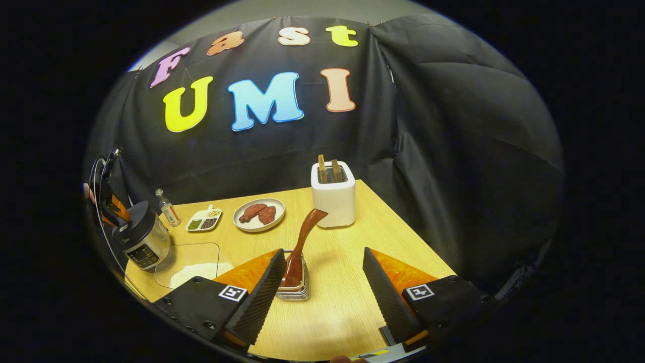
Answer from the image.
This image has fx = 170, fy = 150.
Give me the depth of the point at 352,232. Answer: Roughly 43.9cm from the viewpoint.
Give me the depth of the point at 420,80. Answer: Roughly 55.6cm from the viewpoint.
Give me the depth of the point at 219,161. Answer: Roughly 67.9cm from the viewpoint.
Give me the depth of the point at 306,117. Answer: Roughly 72.9cm from the viewpoint.
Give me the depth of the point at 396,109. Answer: Roughly 79.1cm from the viewpoint.
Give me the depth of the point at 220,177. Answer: Roughly 70.7cm from the viewpoint.
